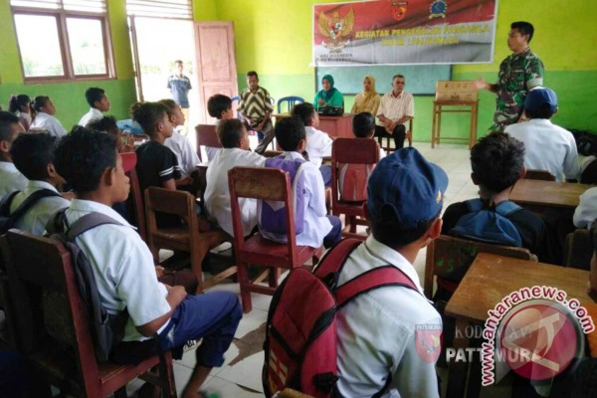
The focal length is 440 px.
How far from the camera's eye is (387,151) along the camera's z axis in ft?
18.4

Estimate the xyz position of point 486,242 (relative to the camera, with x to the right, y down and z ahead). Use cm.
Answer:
(63, 15, 149)

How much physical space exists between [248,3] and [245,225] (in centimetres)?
687

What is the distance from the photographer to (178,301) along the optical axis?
1.41 m

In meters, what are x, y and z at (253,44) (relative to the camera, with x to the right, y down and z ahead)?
(-0.86, -2.95, 8.40)

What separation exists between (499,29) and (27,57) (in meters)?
6.54

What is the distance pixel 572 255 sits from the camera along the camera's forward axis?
1498 mm

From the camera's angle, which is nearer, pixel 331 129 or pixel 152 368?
pixel 152 368

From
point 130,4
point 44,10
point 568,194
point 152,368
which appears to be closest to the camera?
point 152,368

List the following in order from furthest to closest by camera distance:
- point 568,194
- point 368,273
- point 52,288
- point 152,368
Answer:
point 568,194 > point 152,368 > point 52,288 > point 368,273

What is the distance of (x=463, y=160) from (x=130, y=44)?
537cm

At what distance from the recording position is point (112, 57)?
683 cm

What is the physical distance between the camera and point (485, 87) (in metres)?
3.82

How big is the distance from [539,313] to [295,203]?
1.33m

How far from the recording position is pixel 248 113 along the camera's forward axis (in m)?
6.00

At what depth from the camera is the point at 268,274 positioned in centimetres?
263

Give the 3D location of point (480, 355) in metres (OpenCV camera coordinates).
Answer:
(0.51, 0.44, 1.23)

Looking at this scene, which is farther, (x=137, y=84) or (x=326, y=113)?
(x=137, y=84)

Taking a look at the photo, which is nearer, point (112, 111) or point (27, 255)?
point (27, 255)

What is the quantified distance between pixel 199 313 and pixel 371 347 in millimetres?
853

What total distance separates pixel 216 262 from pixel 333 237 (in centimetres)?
95

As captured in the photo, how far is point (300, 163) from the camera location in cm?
230

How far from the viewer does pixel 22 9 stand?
5.68 metres
